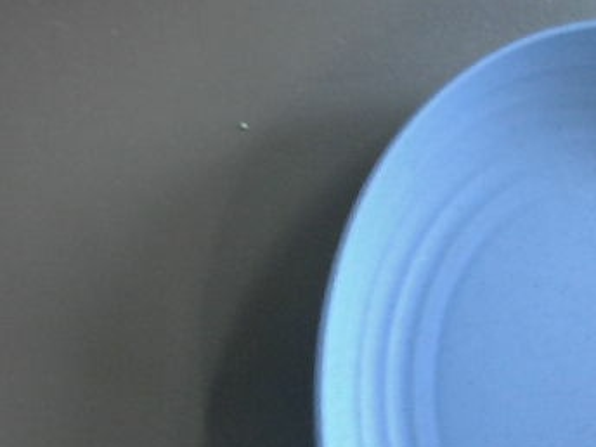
Which is nearer to the camera, would you say: the spot at pixel [272, 42] or the spot at pixel [101, 437]? Tell me briefly.
Answer: Pretty sure it's the spot at pixel [101, 437].
I want to know how far the spot at pixel [349, 402] is from the camera. Tell me briefly.
Answer: The depth is 22.2 centimeters.
how far is it the spot at pixel [113, 378] to the spot at pixel [123, 414]
Tell me briefly.
Answer: 1.0 centimeters or so.
Give me the range from the camera to the spot at pixel [123, 414]. Tell me briefly.
Answer: It's roughly 21.1 centimeters from the lens.
